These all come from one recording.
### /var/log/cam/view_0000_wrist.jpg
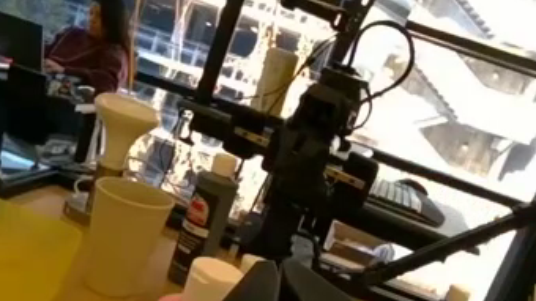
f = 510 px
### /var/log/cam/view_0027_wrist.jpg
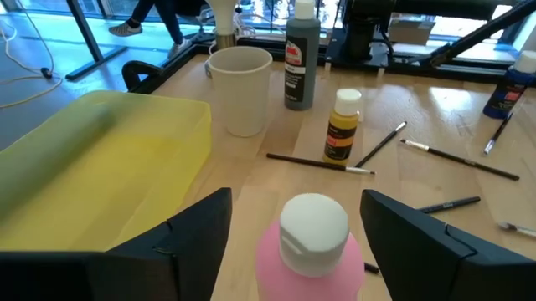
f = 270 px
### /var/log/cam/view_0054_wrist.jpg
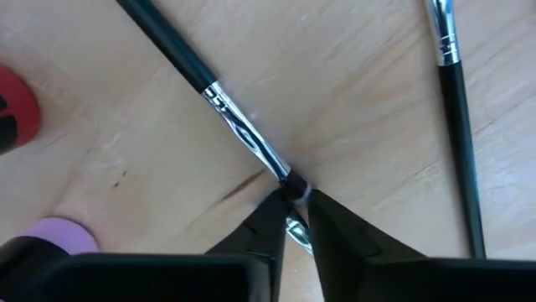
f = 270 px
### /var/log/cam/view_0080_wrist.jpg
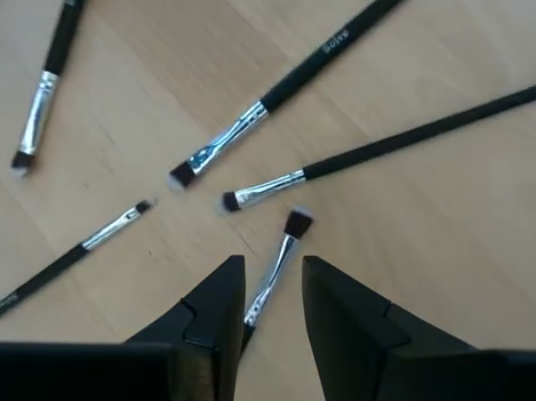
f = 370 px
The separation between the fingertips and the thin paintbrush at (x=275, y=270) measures 4.9 cm.
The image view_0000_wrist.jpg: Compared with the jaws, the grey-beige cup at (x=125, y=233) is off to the left.
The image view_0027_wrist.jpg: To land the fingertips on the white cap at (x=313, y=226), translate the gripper 0.6 cm right, 0.6 cm down and 0.9 cm back.
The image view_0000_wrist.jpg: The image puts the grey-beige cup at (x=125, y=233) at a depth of 51.0 cm.
